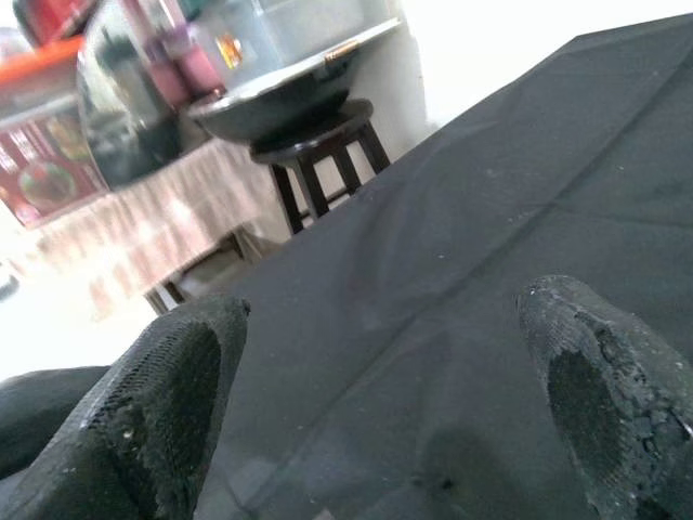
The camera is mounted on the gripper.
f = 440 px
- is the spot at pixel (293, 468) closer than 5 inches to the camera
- No
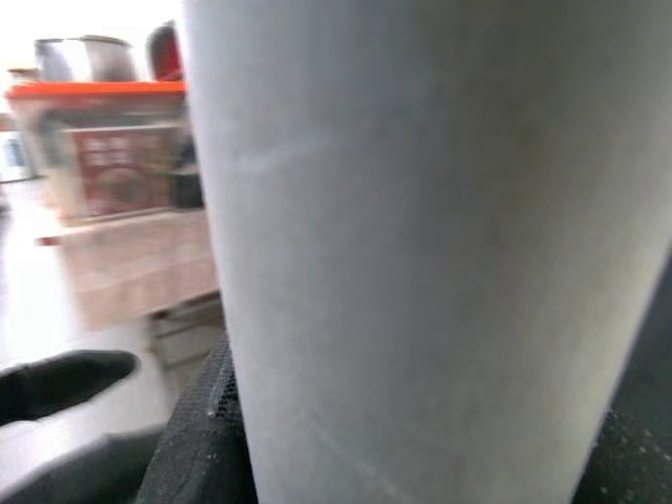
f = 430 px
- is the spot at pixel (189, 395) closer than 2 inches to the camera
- No
